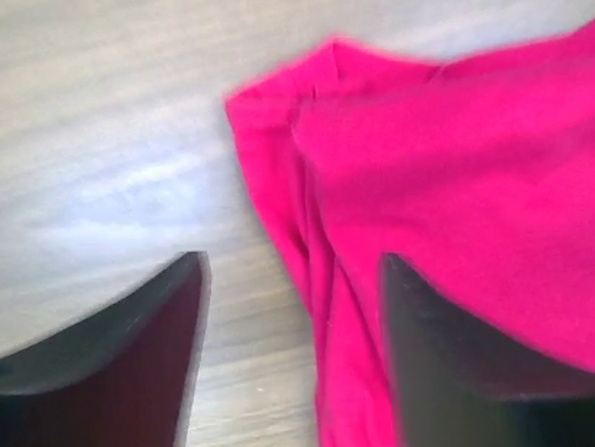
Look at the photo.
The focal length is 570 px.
1. closer to camera: the point at <180, 154> or the point at <427, 436>? Reply in plain English.
The point at <427, 436> is closer.
2. What depth does the camera see the point at <68, 41> at? Reply in plain English.
Close to 10.2in.
3. How distant is the point at <568, 209> from the point at <149, 307>? Reply in plain English.
My estimate is 7.9in.
